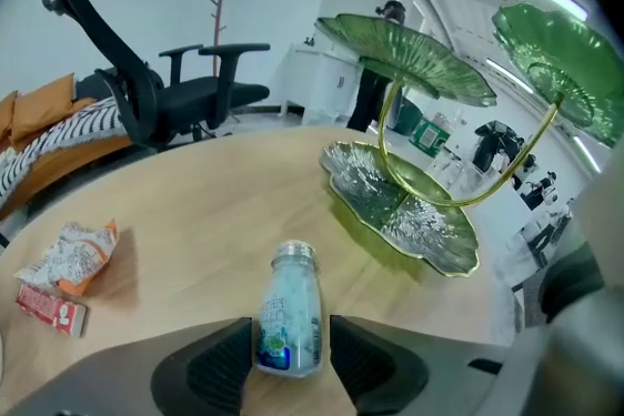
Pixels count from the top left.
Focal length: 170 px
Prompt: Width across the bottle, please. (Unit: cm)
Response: 3.7 centimeters.

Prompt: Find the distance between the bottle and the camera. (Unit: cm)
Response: 9.7 centimeters.

